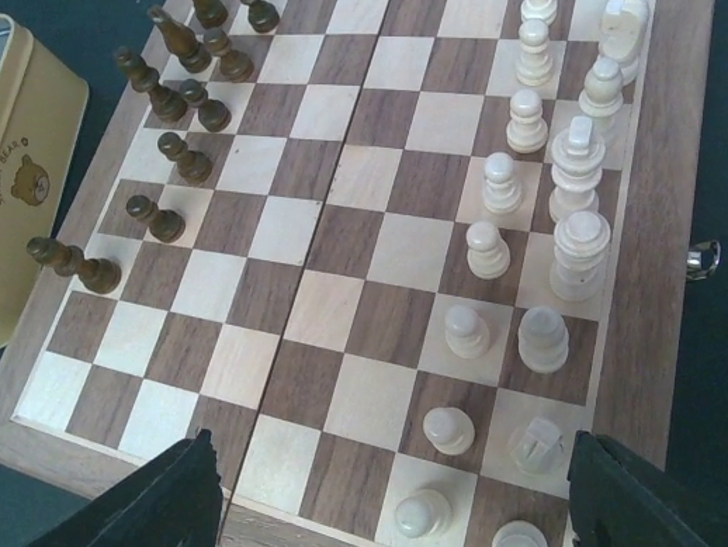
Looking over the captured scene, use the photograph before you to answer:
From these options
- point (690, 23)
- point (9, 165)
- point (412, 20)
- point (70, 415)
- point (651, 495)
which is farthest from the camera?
point (9, 165)

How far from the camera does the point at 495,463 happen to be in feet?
0.606

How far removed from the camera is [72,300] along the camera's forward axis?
0.871 feet

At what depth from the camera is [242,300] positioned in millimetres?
236

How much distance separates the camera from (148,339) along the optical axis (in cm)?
24.4

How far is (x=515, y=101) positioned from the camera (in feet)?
0.663

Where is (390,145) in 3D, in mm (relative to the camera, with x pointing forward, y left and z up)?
(242, -11, 56)

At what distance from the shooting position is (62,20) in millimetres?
391

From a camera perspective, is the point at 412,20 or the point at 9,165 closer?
the point at 412,20

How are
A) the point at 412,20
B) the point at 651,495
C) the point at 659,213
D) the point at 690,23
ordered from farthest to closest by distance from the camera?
the point at 412,20 → the point at 690,23 → the point at 659,213 → the point at 651,495

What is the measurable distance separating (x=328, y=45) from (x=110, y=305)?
16.3 centimetres

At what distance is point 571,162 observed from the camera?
0.167 metres

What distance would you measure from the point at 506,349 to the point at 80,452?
182 mm

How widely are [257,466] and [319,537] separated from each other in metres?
0.035

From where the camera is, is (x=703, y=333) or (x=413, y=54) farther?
(x=413, y=54)

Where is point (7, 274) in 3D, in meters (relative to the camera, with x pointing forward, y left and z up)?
(0.290, 0.187, -0.001)

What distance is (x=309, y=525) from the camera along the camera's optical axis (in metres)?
0.195

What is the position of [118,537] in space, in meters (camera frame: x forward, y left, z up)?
(0.062, 0.028, -0.030)

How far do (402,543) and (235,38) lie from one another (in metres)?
0.257

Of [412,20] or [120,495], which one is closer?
[120,495]

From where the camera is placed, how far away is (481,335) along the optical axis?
0.618 feet

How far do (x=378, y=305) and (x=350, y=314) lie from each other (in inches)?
0.47

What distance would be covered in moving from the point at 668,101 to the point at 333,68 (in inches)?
5.85
